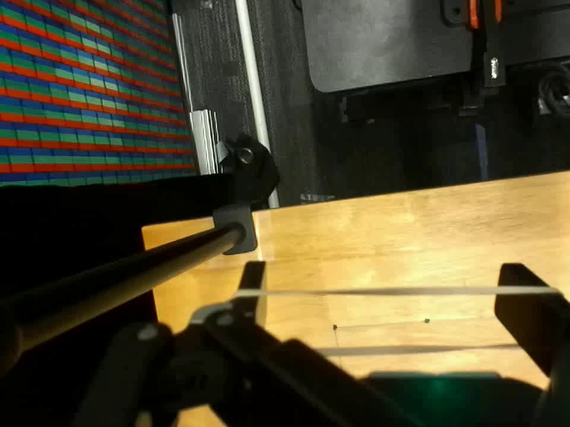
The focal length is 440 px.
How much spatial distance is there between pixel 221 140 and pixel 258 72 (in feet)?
0.751

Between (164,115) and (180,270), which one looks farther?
(164,115)

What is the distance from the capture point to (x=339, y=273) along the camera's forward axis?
1.556 feet

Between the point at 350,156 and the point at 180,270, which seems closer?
the point at 180,270

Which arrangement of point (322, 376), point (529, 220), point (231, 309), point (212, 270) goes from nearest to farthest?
point (322, 376) < point (231, 309) < point (529, 220) < point (212, 270)

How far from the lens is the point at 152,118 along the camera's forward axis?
41.57 inches

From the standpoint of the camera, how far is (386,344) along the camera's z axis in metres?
0.475

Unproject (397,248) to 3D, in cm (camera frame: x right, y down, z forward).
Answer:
(11.9, 3.7, 45.6)

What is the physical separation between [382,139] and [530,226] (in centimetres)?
83.1

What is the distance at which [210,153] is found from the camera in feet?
4.173

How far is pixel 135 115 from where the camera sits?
98.0cm

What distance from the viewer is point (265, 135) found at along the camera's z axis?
1285mm

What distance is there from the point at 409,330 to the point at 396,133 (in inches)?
33.25

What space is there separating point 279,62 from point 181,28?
31.1 cm

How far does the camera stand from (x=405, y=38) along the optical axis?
711 mm

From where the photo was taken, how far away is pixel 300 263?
48.3cm

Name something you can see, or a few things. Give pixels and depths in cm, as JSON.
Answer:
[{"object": "bench", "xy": [394, 238], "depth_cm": 45.5}]

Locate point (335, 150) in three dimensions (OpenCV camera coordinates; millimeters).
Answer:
(147, -181, 1258)
